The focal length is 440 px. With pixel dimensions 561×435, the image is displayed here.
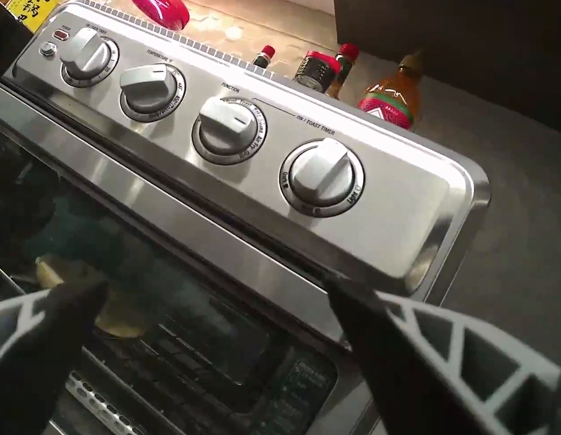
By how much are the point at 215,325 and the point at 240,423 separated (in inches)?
2.32

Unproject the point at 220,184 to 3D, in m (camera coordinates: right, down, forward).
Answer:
(-0.037, -0.021, 0.274)

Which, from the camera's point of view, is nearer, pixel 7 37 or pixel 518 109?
pixel 7 37

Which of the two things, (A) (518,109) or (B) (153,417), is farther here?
(A) (518,109)

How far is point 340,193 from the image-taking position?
0.253 meters

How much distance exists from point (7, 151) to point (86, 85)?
3.85 inches

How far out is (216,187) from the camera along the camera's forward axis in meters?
0.275

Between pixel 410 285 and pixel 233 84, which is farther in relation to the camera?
pixel 233 84

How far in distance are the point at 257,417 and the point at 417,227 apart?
5.62 inches

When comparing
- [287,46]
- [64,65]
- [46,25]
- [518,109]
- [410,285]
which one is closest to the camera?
[410,285]

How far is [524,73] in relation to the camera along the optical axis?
0.545 metres

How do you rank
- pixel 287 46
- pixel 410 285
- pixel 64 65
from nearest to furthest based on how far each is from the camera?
pixel 410 285 < pixel 64 65 < pixel 287 46

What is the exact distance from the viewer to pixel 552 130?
0.615 m

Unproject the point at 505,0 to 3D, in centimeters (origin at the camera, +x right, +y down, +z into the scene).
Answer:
(25.4, -23.4, 45.3)

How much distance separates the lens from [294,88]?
290 mm

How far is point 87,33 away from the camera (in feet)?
0.984

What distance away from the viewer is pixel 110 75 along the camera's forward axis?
12.08 inches

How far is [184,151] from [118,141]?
0.181 feet

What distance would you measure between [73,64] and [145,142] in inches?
3.47

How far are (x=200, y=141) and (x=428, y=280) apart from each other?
16.2 centimetres

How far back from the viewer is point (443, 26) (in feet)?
1.783

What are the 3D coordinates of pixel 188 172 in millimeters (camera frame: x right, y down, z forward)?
(-60, -29, 281)

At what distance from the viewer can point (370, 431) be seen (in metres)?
0.255
